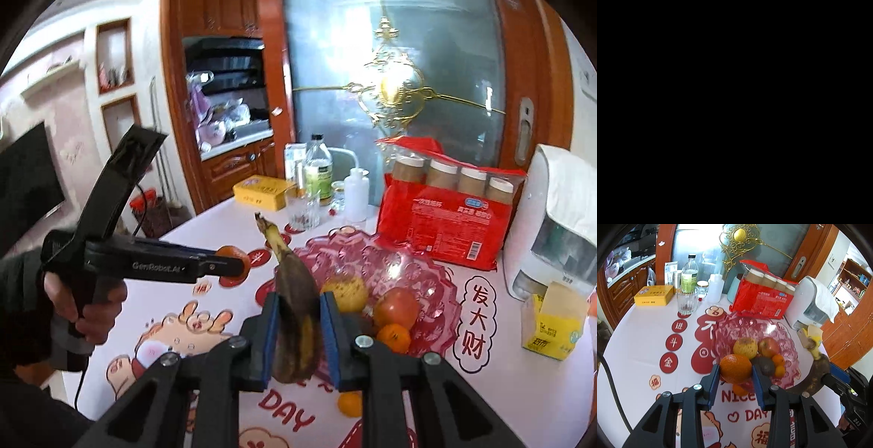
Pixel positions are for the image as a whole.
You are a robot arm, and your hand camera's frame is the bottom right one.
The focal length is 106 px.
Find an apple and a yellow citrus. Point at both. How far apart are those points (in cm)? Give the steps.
Apple: pixel (768, 347), depth ≈ 30.4 cm
Yellow citrus: pixel (745, 347), depth ≈ 27.0 cm
Gap across the image ≈ 7.3 cm
Depth gap = 30.4 - 27.0 = 3.4 cm
Distance = sqrt(gap across the image^2 + depth gap^2) = sqrt(7.3^2 + 3.4^2) = 8.1 cm
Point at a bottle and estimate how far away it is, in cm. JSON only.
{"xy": [689, 274], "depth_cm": 33.5}
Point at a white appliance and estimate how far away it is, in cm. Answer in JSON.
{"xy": [811, 303], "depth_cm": 36.4}
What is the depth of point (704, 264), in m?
0.406
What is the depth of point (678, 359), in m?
0.256
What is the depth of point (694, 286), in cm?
39.3
